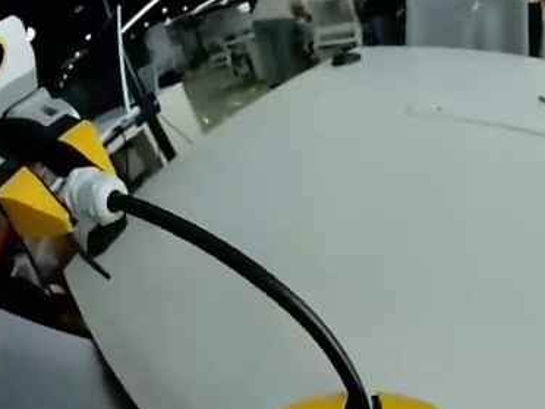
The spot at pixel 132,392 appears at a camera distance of 0.248 m.
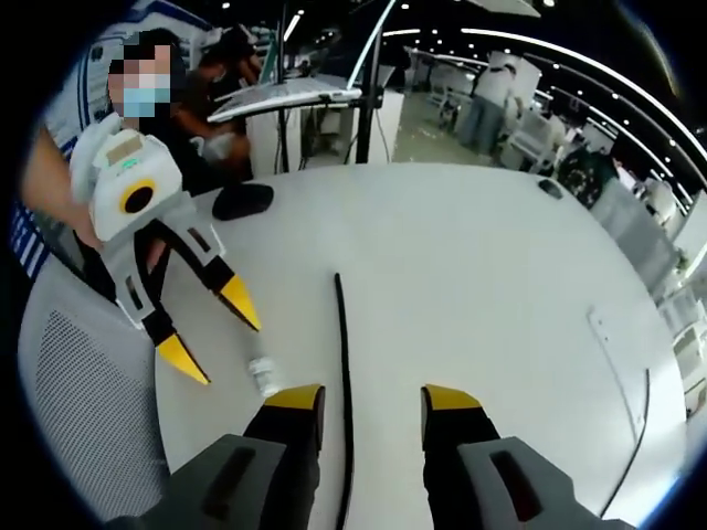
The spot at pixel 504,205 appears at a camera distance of 0.405 m.
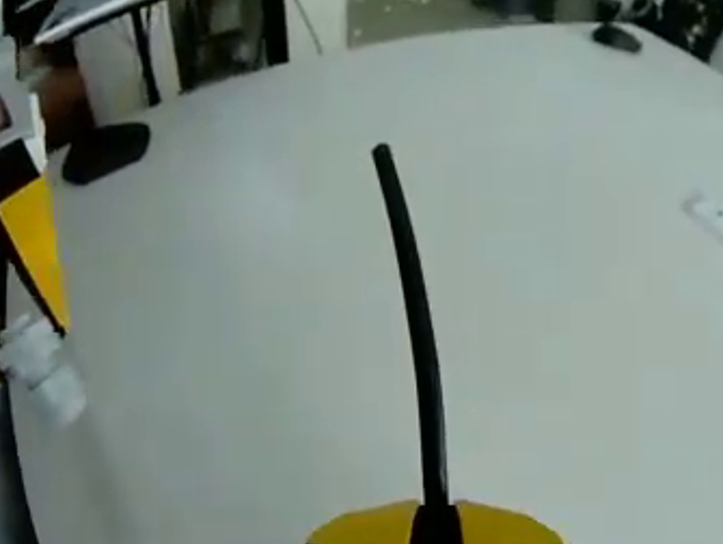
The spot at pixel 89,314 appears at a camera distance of 0.282 m.
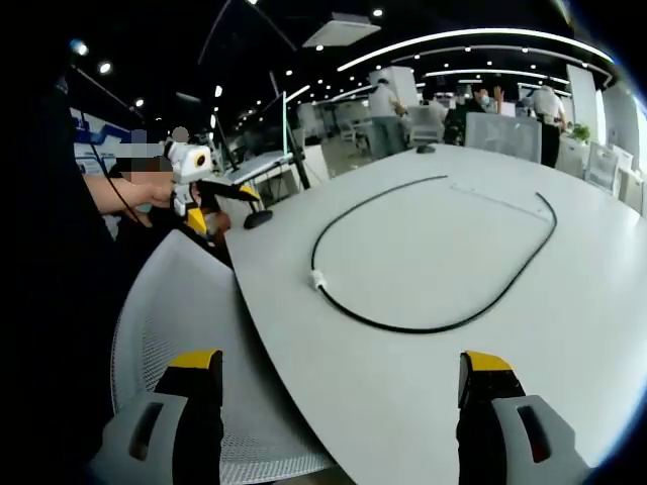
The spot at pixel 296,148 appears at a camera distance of 0.796 m.
